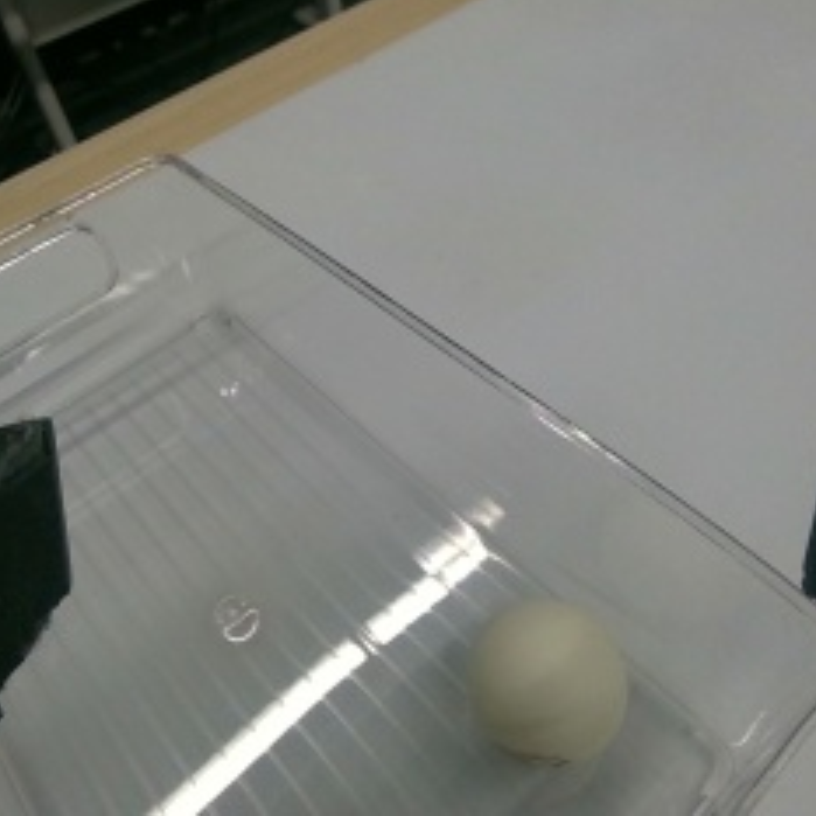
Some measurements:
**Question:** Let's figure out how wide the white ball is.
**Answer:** about 3.6 cm

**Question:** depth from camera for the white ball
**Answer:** about 17.6 cm

